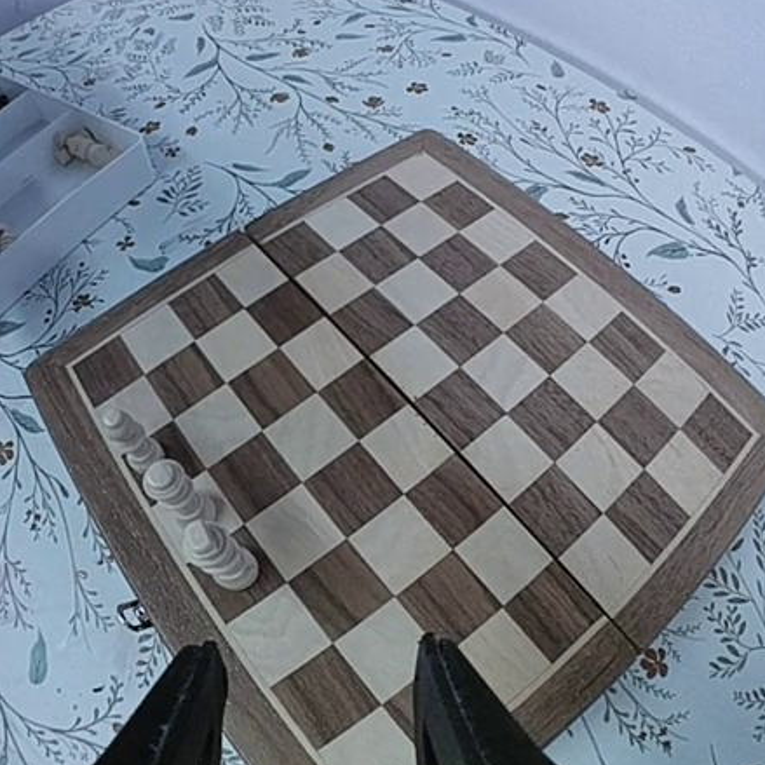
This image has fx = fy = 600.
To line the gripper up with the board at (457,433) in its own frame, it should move 63 mm to the right and 45 mm down.
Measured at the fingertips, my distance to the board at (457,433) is 167 mm.
